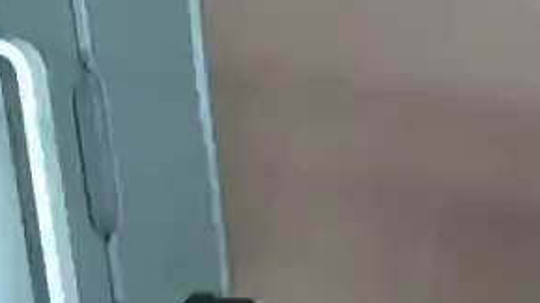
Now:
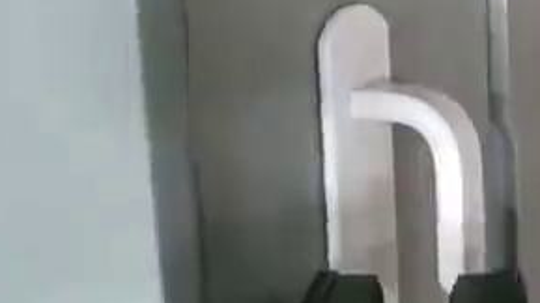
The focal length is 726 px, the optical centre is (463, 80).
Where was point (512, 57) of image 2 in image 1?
[94, 29]
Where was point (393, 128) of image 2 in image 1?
out of view
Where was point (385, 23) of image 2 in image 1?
out of view
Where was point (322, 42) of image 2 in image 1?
out of view
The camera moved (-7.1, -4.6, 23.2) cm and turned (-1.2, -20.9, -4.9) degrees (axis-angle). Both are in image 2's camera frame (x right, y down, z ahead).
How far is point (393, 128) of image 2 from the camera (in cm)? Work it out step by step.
Match in image 1: out of view, so can't triangulate
Depth ≈ 19.3 cm
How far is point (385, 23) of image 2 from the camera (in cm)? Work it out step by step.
Match in image 1: out of view, so can't triangulate
Depth ≈ 19.7 cm
